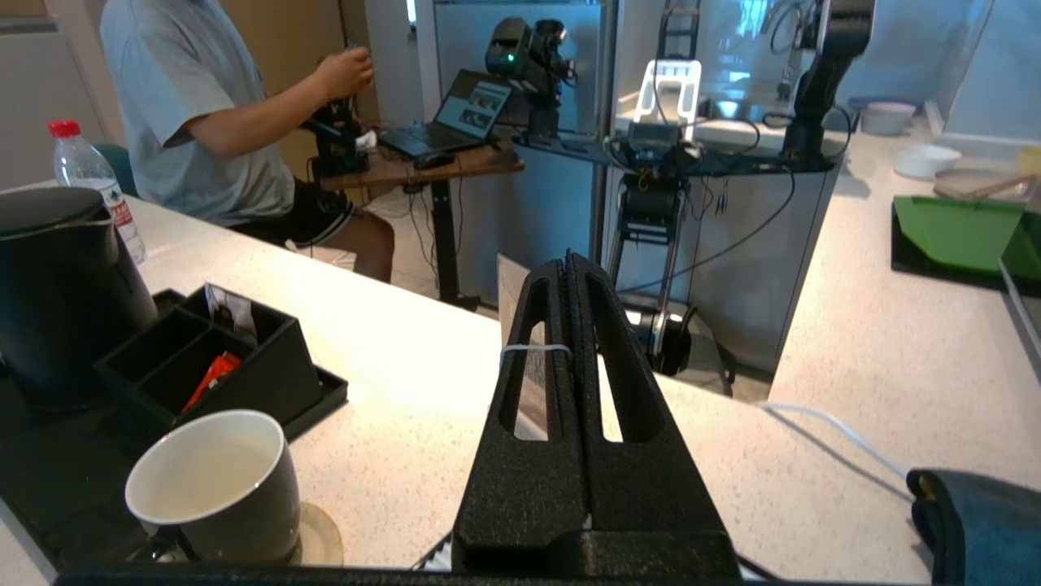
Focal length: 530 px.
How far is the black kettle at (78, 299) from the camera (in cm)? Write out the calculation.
Real size ≈ 21.1 cm
Opposite edges: (78, 188), (78, 408)
Size in the image = 408 - 188 = 220 px
Distance = focal length × real size / size in the image = 530 × 21.1 / 220 = 50.8 cm
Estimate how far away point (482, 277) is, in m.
1.969
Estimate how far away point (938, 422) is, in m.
0.463
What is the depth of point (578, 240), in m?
1.666
